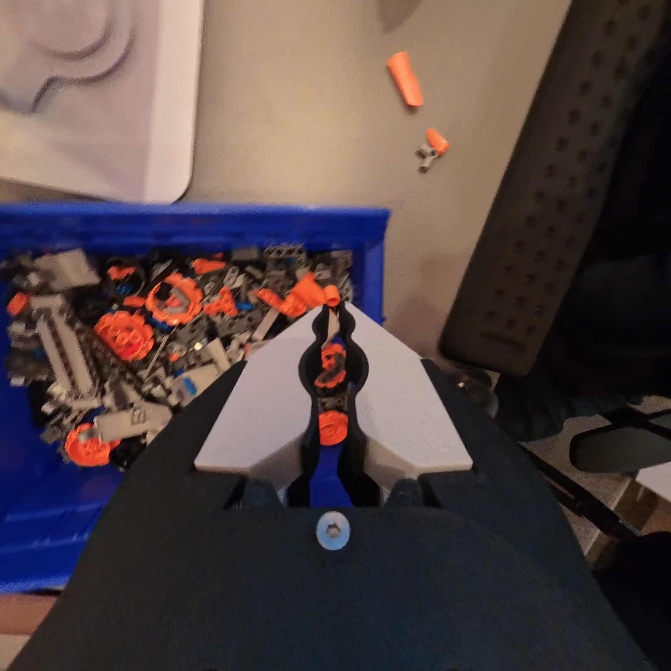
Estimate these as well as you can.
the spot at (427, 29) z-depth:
0.222 m
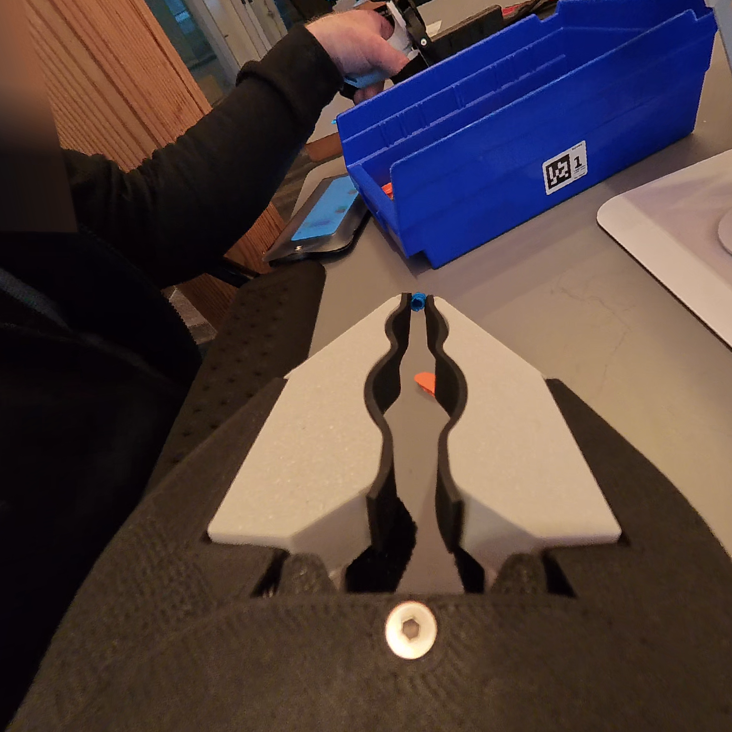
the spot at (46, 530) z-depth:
0.263 m
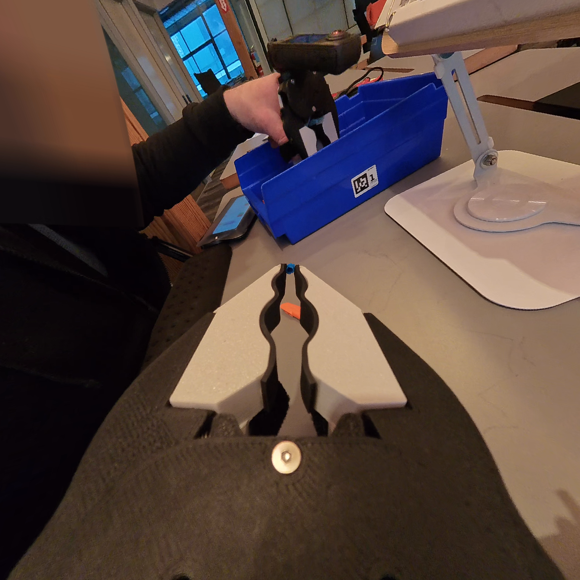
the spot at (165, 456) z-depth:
0.049 m
